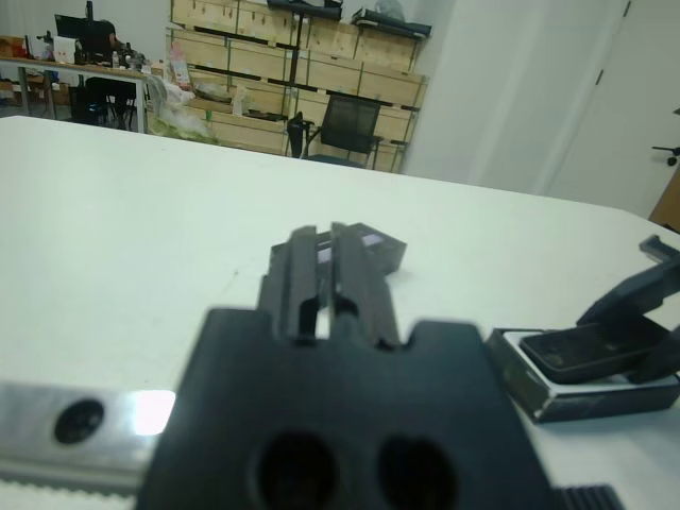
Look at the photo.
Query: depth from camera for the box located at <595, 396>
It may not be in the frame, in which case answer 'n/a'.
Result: 0.15 metres
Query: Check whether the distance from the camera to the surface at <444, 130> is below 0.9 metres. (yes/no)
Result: no
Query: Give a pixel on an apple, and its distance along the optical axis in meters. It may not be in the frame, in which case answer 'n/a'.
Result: n/a
